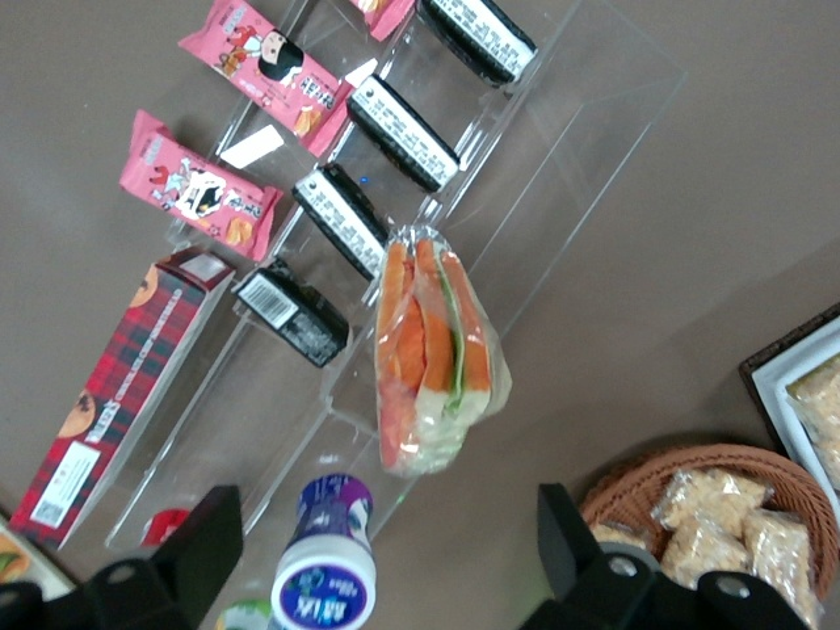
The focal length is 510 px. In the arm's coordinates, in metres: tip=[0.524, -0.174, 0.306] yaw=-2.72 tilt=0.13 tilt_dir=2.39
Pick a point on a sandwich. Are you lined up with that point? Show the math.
Sandwich: at (435, 347)
Where the gripper would land: (395, 395)
Gap right in the picture ≈ 0.018 m
Gap up in the picture ≈ 0.020 m
Picture right, in the arm's axes = (cos(yaw), sin(yaw)) = (cos(-2.72), sin(-2.72)) = (-0.912, -0.409)
Picture up, in the arm's axes = (-sin(yaw), cos(yaw)) = (0.409, -0.912)
Move = gap right × picture right + gap up × picture up = 0.018 × (-0.912, -0.409) + 0.020 × (0.409, -0.912) = (-0.008, -0.026) m
Goal = tip + move = (0.524, -0.174) + (-0.008, -0.026) = (0.516, -0.200) m
Distance to move = √((-0.008)² + (-0.026)²) = 0.027 m
Lined up (within 0.02 m)? 0.027 ≥ 0.02, so no
